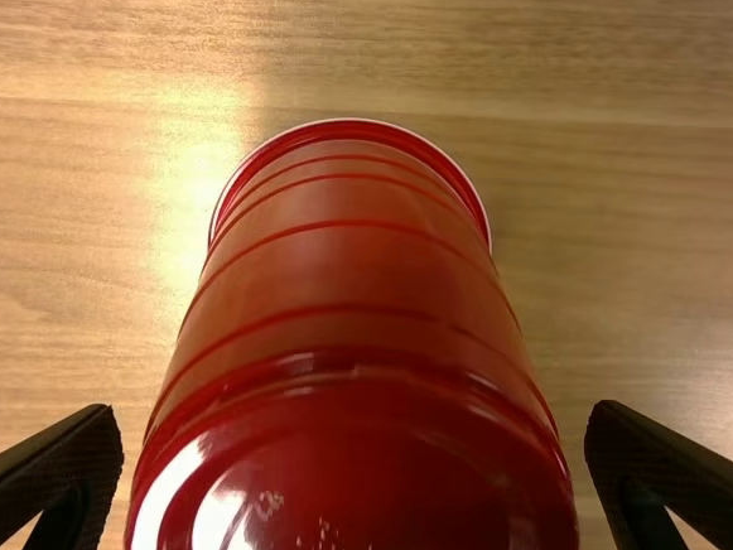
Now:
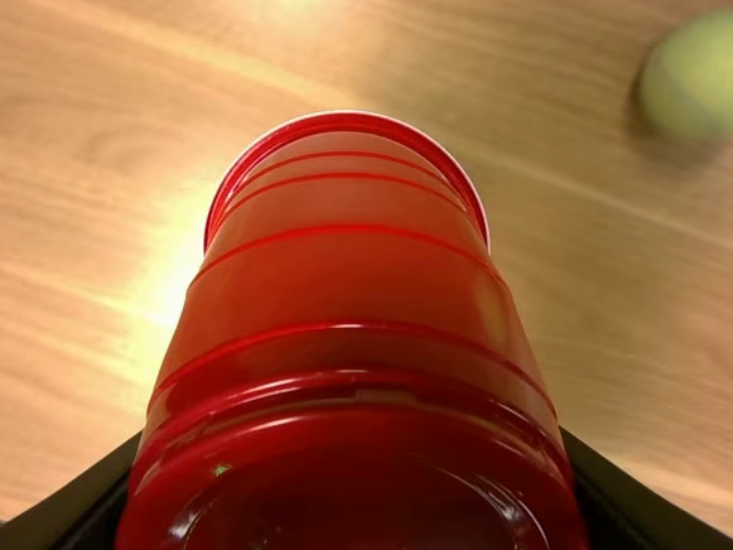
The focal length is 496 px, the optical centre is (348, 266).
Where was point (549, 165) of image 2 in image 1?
[341, 78]
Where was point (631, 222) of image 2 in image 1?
[538, 139]
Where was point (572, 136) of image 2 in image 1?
[365, 5]
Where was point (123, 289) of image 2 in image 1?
out of view
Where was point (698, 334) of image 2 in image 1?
[711, 296]
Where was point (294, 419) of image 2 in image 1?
moved
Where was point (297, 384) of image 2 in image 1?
moved
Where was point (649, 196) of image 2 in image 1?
[560, 77]
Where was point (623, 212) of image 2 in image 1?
[517, 124]
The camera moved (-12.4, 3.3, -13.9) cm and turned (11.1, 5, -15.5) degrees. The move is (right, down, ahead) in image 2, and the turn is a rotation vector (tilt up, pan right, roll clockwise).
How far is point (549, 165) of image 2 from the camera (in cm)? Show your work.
In image 1: (341, 78)
Lens distortion: small
Corrected for the turn = (341, 78) rotated by (-11.1, -5, 15.5) degrees = (335, 179)
Parallax in x = 335 − 549 = -214 px
Pixels from centre = 335 − 348 = -13 px
Depth = (focal length × move right − pixels from centre × move ahead) / parallax = (496 × (-12.4) − (-13) × (-13.9)) / (-214) = (-6150.4 − 180.7) / (-214) = -6331.1 / (-214) = 29.6 cm
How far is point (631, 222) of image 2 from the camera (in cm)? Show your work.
In image 1: (538, 139)
Lens distortion: small
Corrected for the turn = (538, 139) rotated by (-11.1, -5, 15.5) degrees = (500, 285)
Parallax in x = 500 − 631 = -131 px
Pixels from centre = 500 − 348 = 152 px
Depth = (focal length × move right − pixels from centre × move ahead) / parallax = (496 × (-12.4) − 152 × (-13.9)) / (-131) = (-6150.4 − (-2112.8)) / (-131) = -4037.6 / (-131) = 30.8 cm
